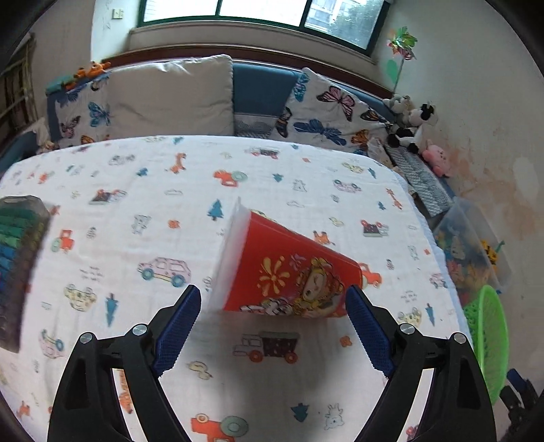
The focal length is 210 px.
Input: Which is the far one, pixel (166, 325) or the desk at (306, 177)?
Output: desk at (306, 177)
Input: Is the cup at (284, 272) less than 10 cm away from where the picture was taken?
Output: no
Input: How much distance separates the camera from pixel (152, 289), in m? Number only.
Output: 0.166
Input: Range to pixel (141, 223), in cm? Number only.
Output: 20.4
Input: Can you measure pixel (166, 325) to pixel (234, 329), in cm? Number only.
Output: 10.1
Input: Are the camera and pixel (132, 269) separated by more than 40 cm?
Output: no
